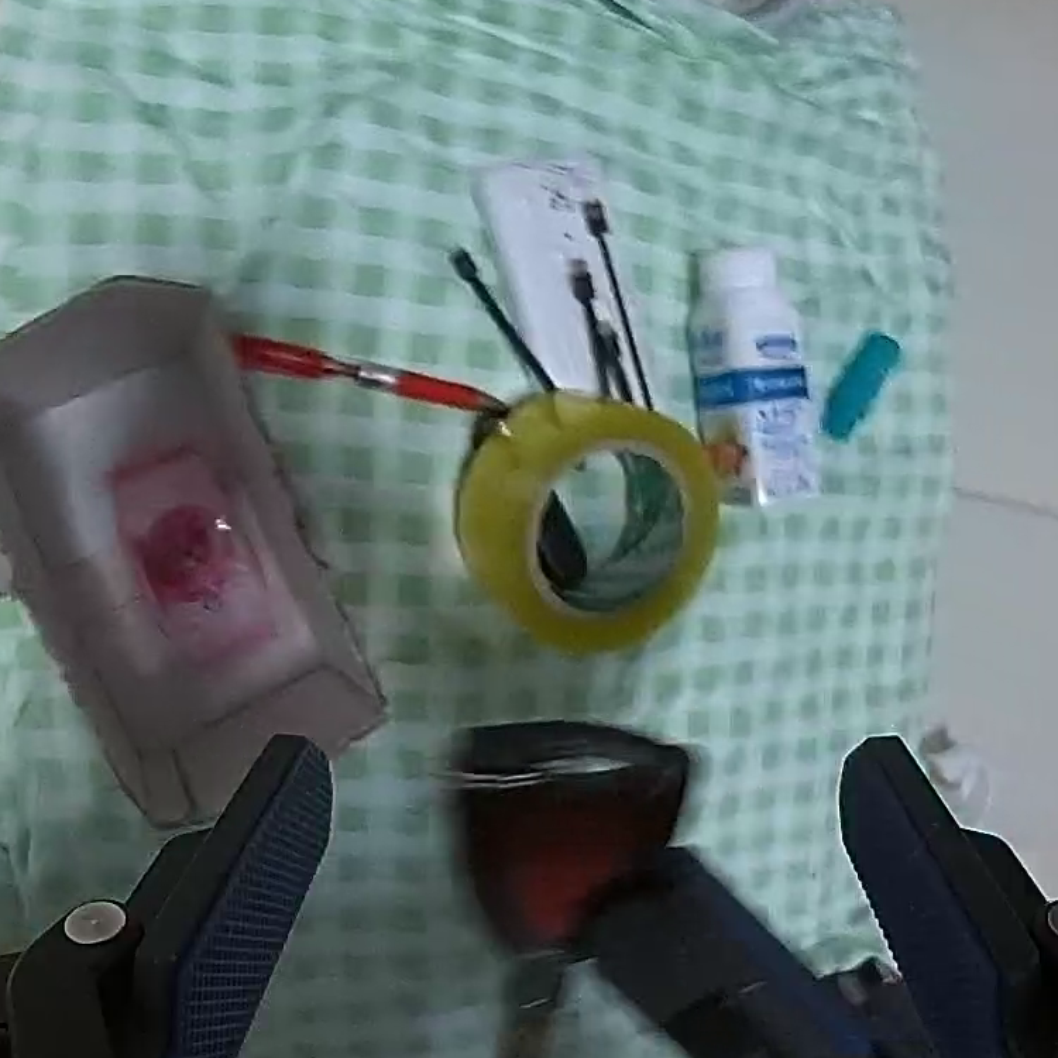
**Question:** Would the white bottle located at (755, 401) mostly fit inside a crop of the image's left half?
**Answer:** No.

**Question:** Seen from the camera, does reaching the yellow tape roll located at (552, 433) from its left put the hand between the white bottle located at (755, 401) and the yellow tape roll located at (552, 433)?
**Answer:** No.

